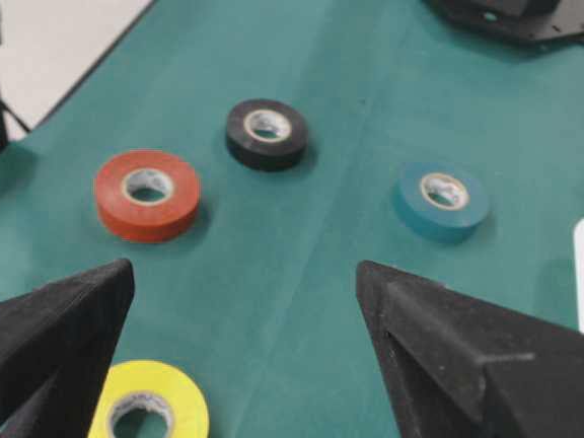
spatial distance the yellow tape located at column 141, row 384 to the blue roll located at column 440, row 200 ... 26.7 centimeters
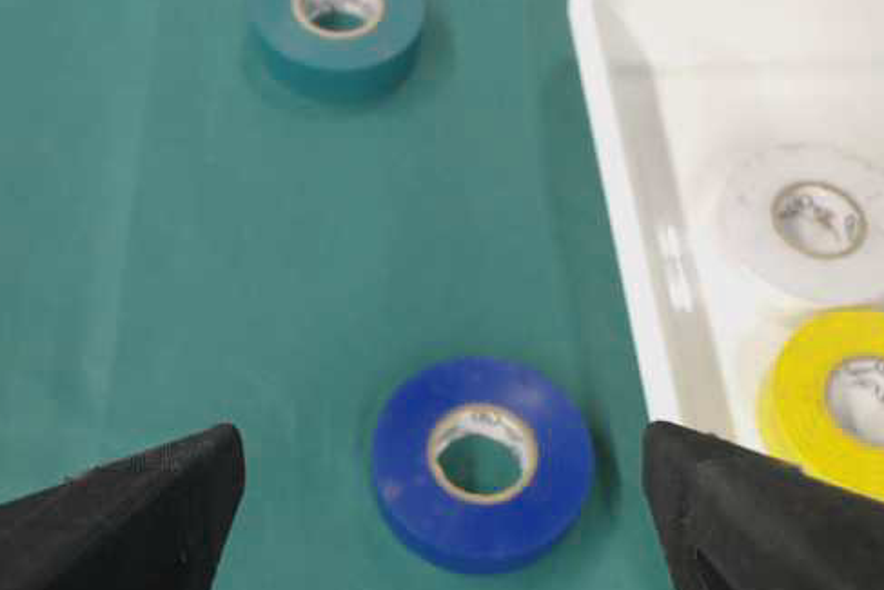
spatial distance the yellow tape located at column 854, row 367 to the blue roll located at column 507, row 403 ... 12.5 centimeters
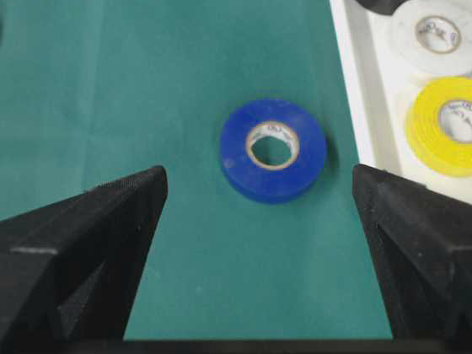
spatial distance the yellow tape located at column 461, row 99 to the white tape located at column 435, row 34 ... 6.8 centimeters
